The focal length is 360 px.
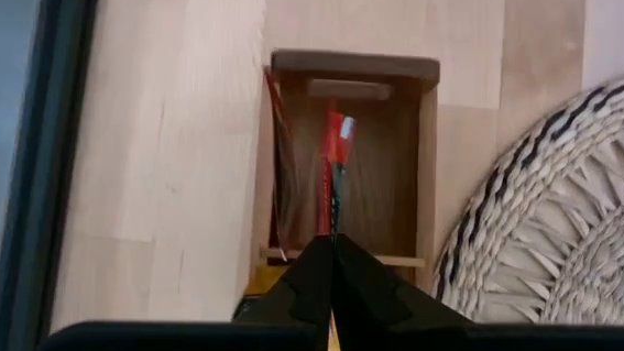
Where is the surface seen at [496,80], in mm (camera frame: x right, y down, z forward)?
(106, -54, 210)

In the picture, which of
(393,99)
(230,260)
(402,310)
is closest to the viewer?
(402,310)

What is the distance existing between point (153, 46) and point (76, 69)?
4.5cm

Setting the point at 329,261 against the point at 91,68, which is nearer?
the point at 329,261

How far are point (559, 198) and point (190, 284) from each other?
8.30 inches

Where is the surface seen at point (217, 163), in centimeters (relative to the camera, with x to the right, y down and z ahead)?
(-5.4, -0.7, 20.2)

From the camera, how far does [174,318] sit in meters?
0.192

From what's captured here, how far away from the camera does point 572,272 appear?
0.646 ft

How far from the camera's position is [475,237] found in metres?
0.197

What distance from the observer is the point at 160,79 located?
205 mm

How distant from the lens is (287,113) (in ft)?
0.550

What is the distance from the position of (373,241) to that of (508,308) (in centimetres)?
8.9

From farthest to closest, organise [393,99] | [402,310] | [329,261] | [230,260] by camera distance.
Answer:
1. [230,260]
2. [393,99]
3. [329,261]
4. [402,310]

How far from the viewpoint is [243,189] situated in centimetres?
20.1

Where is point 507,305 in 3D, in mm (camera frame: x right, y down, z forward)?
(106, 71, 194)

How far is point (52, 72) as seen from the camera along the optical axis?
7.52 inches

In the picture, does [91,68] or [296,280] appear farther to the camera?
[91,68]

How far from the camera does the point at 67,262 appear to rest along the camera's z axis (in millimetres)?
193

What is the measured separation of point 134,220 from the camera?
197mm

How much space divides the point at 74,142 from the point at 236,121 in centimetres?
9.2

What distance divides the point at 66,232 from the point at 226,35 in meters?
0.145

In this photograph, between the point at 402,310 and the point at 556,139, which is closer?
the point at 402,310

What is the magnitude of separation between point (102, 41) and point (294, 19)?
11.3 cm
